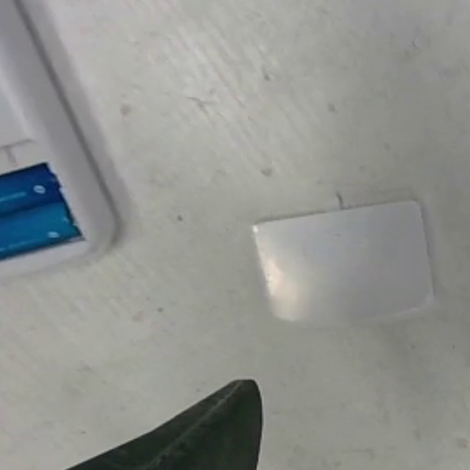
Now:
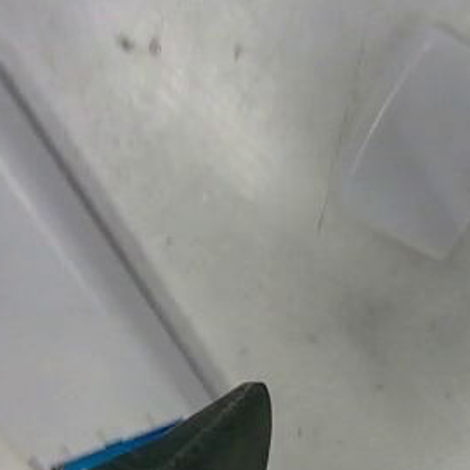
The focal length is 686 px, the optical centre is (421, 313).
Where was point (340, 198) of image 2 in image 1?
out of view
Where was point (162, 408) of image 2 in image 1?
[23, 144]
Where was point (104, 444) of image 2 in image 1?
out of view
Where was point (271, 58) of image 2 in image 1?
out of view
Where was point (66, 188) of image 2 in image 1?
out of view
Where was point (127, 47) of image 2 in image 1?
out of view
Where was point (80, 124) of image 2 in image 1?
out of view
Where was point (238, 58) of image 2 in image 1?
out of view
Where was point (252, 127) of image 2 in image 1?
out of view
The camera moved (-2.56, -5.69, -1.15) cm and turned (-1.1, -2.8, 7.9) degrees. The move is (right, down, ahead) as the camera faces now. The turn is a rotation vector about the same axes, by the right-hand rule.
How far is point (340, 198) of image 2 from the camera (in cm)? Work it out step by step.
Match in image 1: out of view, so can't triangulate
Depth by eye ≈ 17.2 cm
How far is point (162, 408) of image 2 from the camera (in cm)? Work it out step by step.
Match in image 1: (23, 144)
Lens distortion: too large to triangulate
Depth by eye ≈ 18.2 cm
